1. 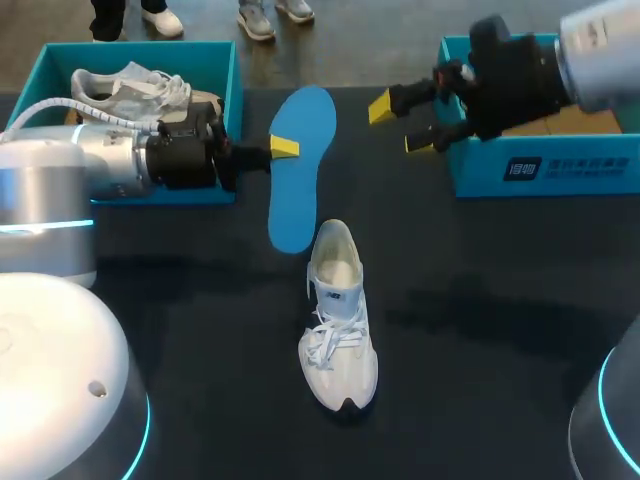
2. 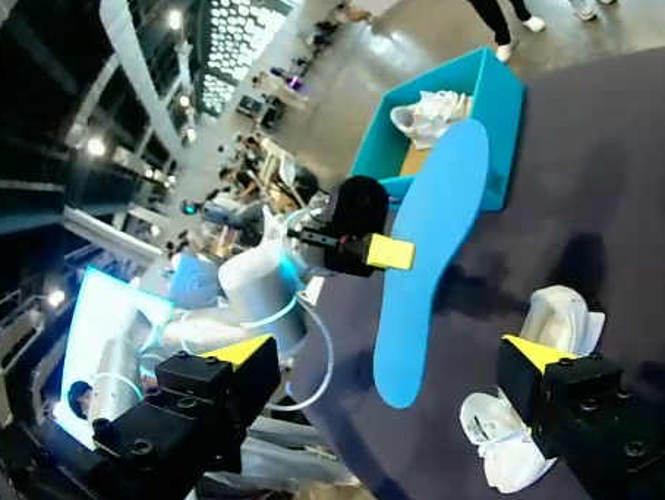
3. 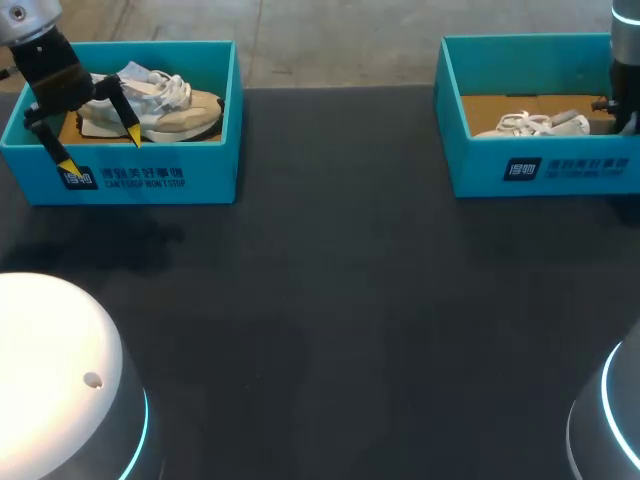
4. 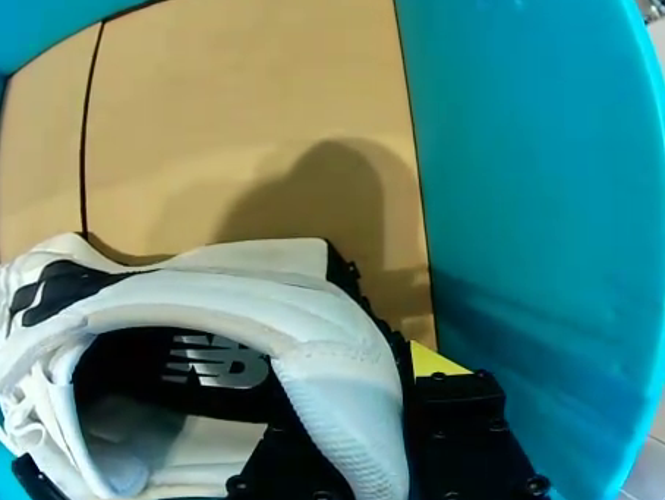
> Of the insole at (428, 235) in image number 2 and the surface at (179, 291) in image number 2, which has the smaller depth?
The insole at (428, 235) in image number 2
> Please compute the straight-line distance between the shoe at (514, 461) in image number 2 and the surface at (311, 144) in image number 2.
4.86 m
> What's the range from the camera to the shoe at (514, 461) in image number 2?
0.26 m
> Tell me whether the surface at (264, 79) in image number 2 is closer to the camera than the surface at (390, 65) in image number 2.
No
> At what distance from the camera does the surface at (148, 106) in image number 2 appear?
5.94 m
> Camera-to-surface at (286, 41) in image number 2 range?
5.91 m
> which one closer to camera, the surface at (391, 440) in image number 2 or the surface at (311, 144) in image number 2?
The surface at (391, 440) in image number 2
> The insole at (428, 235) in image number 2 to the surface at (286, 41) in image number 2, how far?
7.49 m
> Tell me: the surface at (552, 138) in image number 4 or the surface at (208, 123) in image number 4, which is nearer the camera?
The surface at (552, 138) in image number 4
